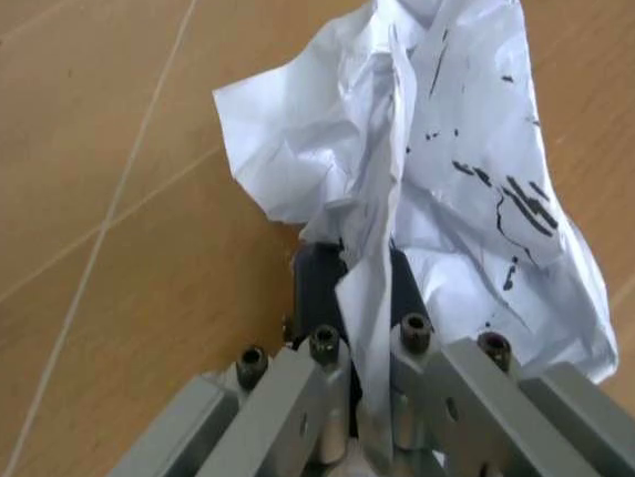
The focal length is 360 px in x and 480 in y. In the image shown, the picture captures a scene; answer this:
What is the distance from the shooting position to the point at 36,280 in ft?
0.56

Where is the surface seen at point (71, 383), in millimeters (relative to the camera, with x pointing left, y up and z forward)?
(109, -48, 154)

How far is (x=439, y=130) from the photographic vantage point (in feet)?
0.43

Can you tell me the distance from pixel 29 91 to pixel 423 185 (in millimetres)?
239

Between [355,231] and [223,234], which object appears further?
[223,234]

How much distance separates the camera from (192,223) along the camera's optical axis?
177 mm

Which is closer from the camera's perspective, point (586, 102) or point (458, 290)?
point (458, 290)

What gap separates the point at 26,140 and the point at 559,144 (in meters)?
0.29

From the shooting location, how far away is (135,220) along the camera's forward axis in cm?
18.0

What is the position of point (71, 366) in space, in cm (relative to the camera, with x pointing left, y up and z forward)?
(11.0, -4.3, 15.7)

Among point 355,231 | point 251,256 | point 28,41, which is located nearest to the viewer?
point 355,231

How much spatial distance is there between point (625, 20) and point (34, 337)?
326 millimetres

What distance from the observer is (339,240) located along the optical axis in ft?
0.44

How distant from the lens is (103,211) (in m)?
0.18

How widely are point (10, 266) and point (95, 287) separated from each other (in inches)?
1.97

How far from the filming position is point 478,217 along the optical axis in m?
0.14

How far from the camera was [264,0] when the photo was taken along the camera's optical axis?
229 mm

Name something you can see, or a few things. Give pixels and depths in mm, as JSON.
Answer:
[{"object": "crumpled white paper", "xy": [429, 183], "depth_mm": 141}]
